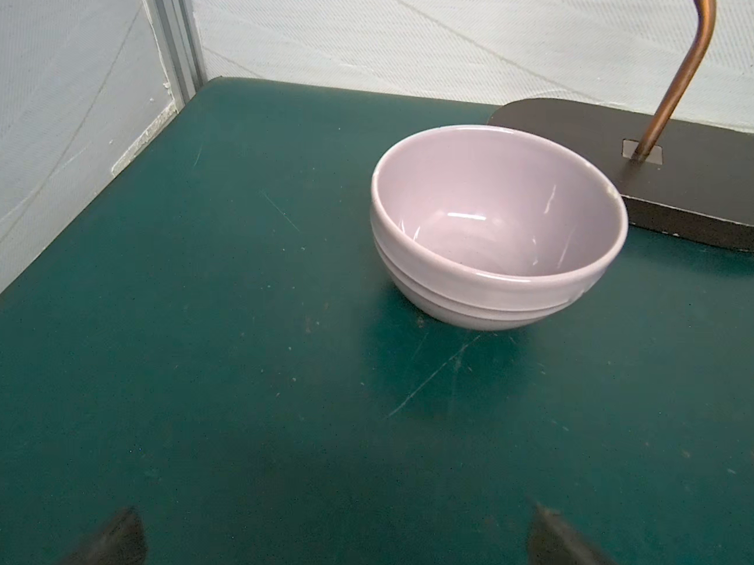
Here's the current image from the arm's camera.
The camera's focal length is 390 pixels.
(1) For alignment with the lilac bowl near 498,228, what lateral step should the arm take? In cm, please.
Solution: I'd say 9.5 cm to the right.
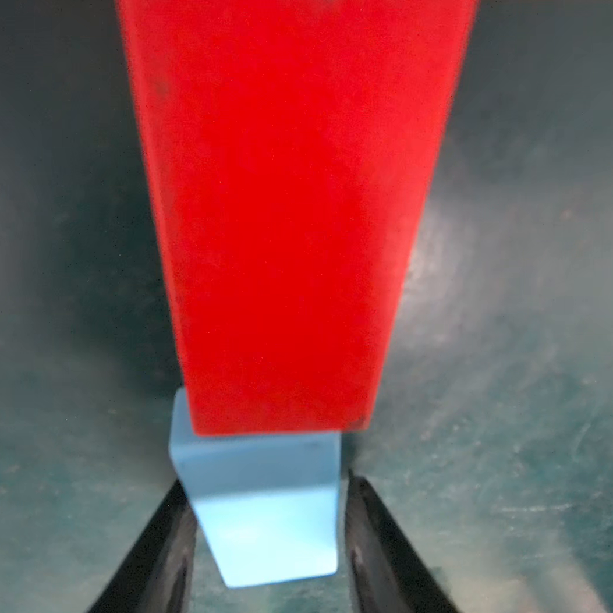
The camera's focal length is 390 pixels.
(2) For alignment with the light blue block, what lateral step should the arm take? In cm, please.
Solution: I'd say 0.2 cm to the left.
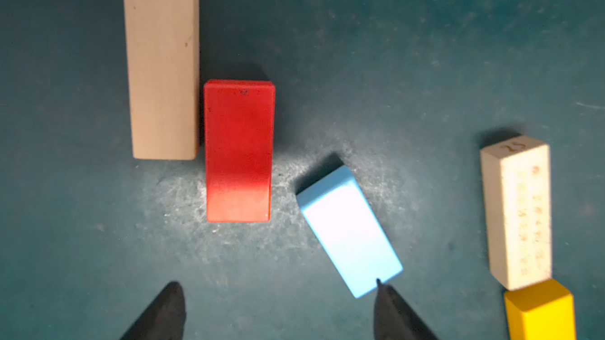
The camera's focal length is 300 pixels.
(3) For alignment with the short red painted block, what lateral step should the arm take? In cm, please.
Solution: I'd say 1.5 cm to the left.
